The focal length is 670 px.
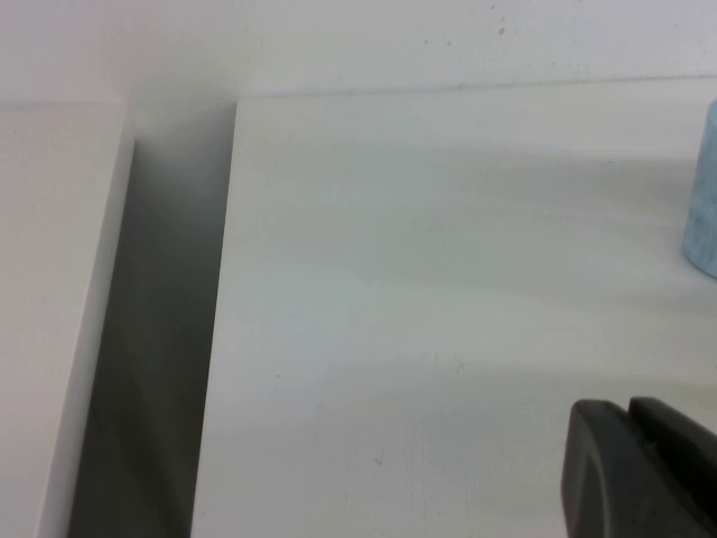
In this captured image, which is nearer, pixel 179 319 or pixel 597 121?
pixel 597 121

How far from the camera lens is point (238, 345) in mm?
350

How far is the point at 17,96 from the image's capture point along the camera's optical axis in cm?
52.3

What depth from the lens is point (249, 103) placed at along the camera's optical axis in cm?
56.1

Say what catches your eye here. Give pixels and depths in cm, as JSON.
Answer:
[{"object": "white table", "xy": [448, 280], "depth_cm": 39.0}]

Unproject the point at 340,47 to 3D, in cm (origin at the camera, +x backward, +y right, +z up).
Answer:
(-54.0, -1.1, 18.3)

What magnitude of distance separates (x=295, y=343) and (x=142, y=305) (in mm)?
360

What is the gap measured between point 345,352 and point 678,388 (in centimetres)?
16.2

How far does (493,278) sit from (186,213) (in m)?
0.32

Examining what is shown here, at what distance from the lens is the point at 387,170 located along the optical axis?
1.583 feet

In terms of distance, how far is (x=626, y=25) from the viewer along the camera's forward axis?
563 mm

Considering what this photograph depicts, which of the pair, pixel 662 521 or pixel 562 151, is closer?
pixel 662 521

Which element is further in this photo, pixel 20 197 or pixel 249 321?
pixel 20 197

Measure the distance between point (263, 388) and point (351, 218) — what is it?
0.491ft

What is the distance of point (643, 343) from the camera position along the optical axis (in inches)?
13.86

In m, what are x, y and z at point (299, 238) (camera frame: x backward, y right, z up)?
(-0.420, -0.034, 0.025)

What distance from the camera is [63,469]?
305 millimetres

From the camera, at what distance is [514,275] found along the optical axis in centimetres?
39.5
